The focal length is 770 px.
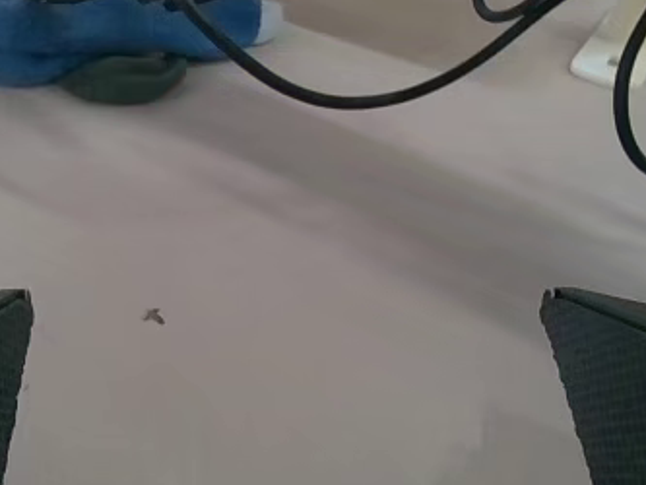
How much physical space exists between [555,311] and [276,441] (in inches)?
5.16

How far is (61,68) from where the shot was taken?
379mm

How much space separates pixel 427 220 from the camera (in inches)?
13.14

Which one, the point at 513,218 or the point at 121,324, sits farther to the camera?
the point at 513,218

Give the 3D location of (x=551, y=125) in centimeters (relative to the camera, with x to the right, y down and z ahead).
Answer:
(12.1, -6.3, 43.0)

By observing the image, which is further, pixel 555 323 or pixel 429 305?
pixel 429 305

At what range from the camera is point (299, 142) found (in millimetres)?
370

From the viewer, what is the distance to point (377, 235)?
0.318m

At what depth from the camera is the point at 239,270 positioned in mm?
284

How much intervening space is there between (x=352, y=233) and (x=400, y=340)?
0.205 ft

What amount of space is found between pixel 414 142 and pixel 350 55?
0.334 feet

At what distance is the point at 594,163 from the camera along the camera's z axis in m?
0.399

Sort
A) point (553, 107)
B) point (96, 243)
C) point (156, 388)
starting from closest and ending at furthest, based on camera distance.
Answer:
point (156, 388) < point (96, 243) < point (553, 107)

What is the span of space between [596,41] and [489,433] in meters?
0.377

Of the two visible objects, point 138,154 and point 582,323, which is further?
point 138,154

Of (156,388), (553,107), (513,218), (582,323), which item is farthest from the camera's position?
(553,107)

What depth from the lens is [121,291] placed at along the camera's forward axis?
261 millimetres

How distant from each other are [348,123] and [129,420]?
0.221 metres

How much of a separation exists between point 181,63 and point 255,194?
4.52 inches

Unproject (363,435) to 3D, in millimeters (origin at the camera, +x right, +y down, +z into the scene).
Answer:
(12, 58, 231)

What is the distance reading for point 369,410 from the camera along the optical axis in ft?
0.786

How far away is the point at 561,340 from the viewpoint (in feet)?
0.354

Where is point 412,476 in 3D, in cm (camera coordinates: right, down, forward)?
(2.5, 6.7, 22.3)
